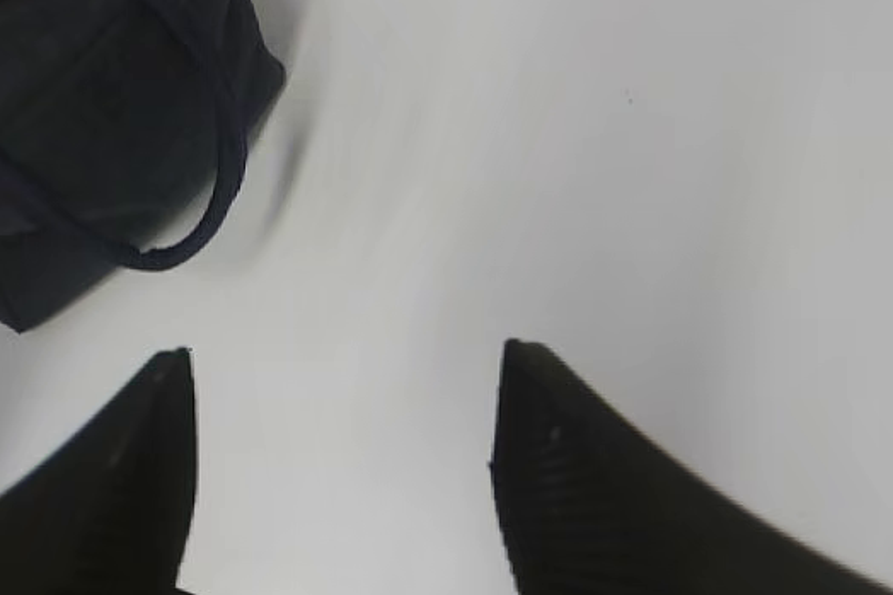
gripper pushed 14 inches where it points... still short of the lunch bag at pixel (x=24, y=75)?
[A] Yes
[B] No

B

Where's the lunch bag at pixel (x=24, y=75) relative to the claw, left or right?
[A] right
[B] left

B

